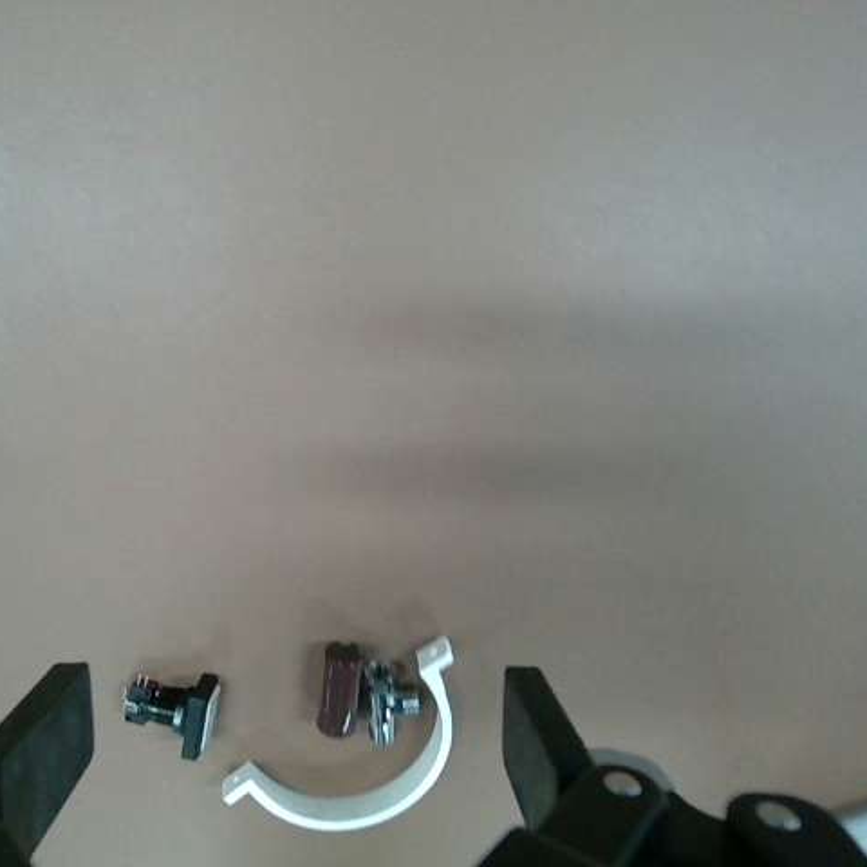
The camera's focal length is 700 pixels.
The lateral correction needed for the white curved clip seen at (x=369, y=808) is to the right.
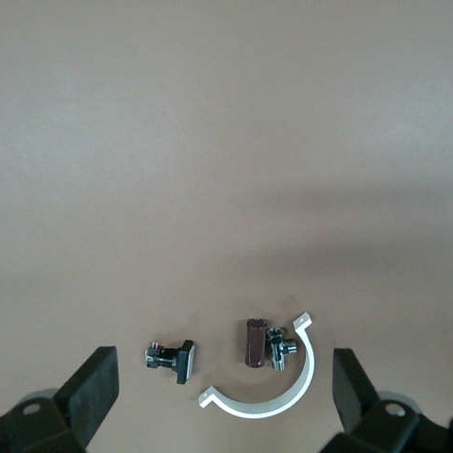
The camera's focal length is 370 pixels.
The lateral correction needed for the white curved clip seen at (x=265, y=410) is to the right.
